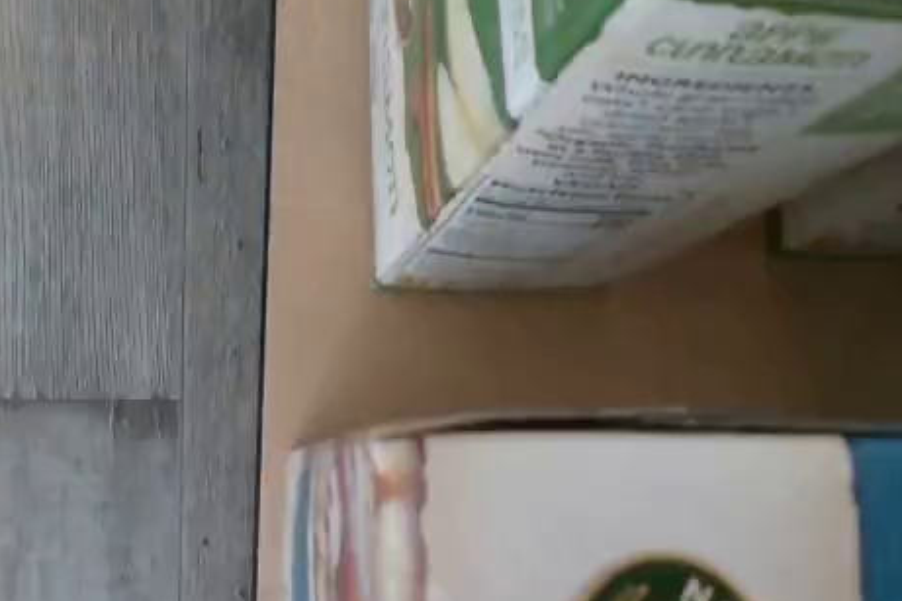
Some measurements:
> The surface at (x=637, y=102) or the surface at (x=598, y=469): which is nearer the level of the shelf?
the surface at (x=637, y=102)
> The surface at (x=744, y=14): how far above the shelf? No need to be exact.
20 centimetres
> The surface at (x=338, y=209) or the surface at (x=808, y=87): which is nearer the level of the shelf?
the surface at (x=338, y=209)
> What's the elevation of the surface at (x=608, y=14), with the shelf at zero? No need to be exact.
19 centimetres
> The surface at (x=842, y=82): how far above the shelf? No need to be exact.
18 centimetres
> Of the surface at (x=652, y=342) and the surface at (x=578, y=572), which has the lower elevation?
the surface at (x=652, y=342)
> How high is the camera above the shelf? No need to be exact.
32 centimetres
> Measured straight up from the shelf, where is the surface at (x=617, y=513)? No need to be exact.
20 centimetres
